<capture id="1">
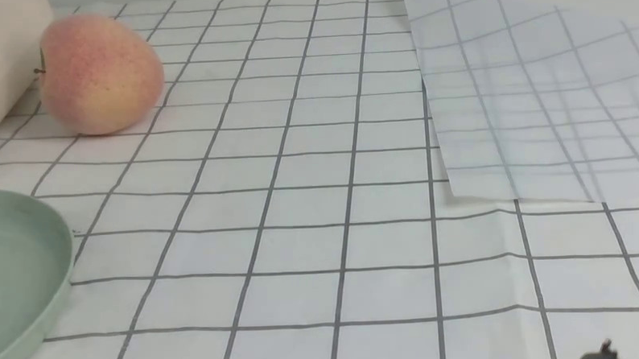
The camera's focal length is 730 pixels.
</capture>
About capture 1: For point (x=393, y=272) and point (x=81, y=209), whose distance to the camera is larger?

Farther: point (x=81, y=209)

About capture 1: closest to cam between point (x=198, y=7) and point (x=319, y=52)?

Looks like point (x=319, y=52).

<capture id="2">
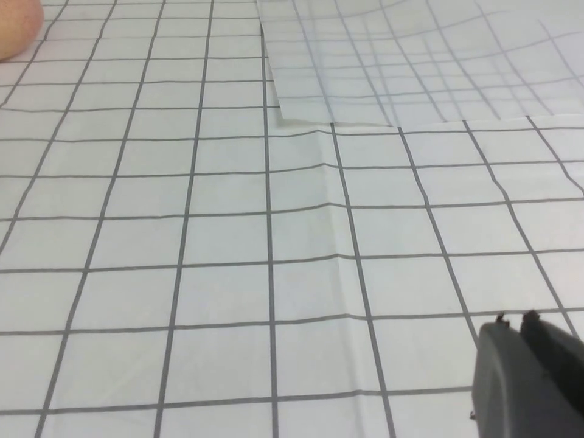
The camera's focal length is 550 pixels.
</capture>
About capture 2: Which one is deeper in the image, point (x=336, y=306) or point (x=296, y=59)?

It would be point (x=296, y=59).

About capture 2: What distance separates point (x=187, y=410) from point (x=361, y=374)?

~7.6 cm

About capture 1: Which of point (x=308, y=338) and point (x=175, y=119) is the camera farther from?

Looks like point (x=175, y=119).

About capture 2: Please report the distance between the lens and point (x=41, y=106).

It's 41.3 cm away.

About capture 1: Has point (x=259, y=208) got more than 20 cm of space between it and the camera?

Yes

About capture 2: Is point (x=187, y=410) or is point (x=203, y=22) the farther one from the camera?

Farther: point (x=203, y=22)

